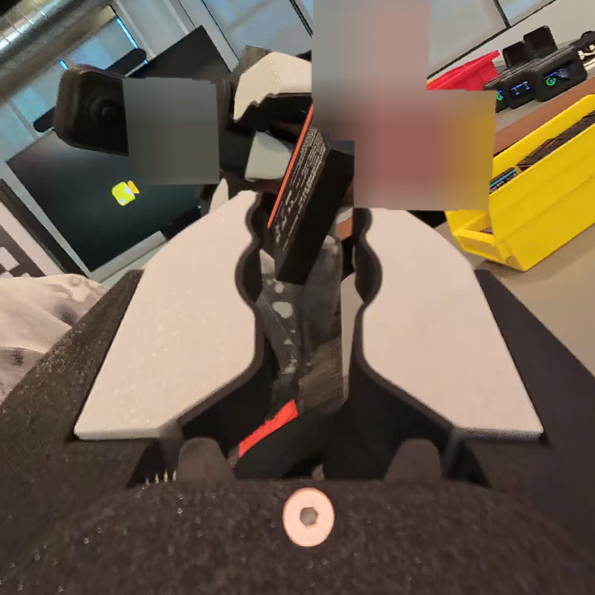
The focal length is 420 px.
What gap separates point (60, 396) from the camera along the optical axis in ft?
0.236

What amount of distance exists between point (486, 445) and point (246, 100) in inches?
7.19

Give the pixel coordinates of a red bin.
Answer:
(463, 69)

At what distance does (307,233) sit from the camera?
121 mm

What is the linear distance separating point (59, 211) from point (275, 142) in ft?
10.812

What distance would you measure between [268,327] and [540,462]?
27.8 cm

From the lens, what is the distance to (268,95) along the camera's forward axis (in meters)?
0.170

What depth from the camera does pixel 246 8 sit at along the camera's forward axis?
11.426 feet

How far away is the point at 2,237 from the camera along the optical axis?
2.349 ft

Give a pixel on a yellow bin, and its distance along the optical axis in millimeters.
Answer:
[592,172], 434 millimeters

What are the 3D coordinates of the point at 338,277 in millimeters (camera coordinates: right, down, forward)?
(37, -22, 384)

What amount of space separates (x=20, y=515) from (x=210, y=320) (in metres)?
0.037

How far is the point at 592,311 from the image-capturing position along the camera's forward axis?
0.362m

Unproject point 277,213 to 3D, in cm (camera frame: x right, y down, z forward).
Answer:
(-0.7, -2.9, 13.7)

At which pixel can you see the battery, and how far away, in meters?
(307, 194), 0.116 meters

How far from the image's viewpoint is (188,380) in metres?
0.074

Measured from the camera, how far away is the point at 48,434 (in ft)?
0.221
